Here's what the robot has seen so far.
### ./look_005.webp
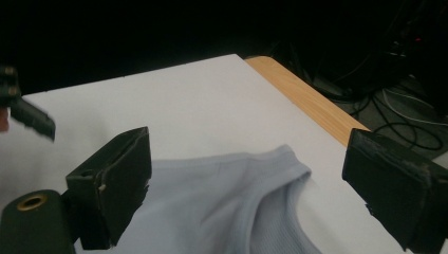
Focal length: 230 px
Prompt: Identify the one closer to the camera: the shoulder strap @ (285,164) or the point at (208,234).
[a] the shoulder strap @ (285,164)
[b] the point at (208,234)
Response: [b]

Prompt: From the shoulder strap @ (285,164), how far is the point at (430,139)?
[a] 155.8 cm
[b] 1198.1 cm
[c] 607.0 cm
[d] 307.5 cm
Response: [a]

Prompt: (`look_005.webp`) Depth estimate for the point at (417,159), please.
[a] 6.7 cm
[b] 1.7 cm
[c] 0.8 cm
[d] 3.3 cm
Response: [a]

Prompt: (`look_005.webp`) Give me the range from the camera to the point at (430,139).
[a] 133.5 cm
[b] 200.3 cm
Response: [a]

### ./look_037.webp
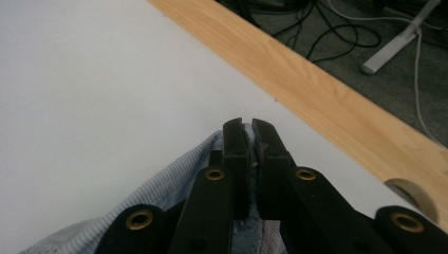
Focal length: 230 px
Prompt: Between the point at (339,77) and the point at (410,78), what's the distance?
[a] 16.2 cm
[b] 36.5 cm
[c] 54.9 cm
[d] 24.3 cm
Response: [b]

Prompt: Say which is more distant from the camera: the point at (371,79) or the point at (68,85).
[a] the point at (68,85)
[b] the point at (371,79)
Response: [b]

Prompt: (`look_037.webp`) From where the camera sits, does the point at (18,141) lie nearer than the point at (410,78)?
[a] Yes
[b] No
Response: [a]

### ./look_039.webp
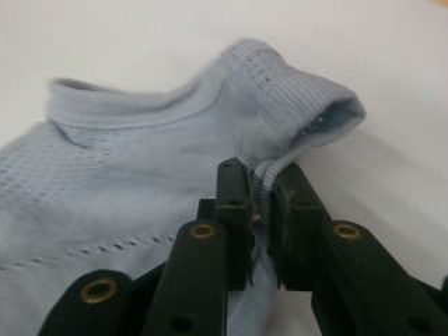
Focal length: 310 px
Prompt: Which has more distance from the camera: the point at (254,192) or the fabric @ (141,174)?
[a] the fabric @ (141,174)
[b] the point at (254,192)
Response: [a]

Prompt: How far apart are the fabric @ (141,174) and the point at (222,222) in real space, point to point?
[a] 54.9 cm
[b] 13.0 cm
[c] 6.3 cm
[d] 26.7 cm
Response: [c]

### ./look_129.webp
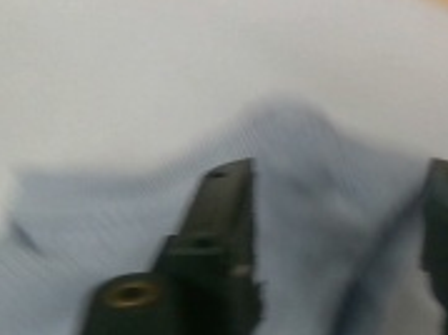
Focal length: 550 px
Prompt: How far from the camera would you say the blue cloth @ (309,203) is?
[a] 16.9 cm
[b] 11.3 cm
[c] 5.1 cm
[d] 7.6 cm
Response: [a]

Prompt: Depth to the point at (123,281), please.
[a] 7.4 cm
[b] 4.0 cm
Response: [a]

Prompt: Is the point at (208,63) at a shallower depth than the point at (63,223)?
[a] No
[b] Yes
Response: [a]

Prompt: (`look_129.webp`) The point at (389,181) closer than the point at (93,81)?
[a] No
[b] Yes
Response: [b]

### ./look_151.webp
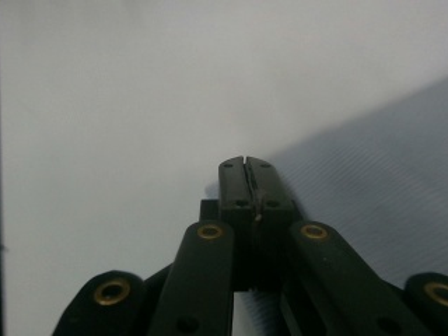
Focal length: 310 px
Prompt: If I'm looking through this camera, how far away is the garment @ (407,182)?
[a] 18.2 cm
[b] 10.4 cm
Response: [b]

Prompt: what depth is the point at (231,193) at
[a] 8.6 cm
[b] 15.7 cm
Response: [a]

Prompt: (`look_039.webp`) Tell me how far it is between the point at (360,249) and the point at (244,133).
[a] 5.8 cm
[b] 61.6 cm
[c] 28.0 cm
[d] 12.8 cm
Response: [a]

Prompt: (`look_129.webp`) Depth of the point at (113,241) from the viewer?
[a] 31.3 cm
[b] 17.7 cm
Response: [b]

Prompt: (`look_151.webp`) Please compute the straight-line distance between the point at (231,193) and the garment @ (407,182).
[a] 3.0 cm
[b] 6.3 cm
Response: [b]

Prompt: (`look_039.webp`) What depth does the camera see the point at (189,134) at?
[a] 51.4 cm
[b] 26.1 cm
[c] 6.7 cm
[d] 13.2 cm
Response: [d]

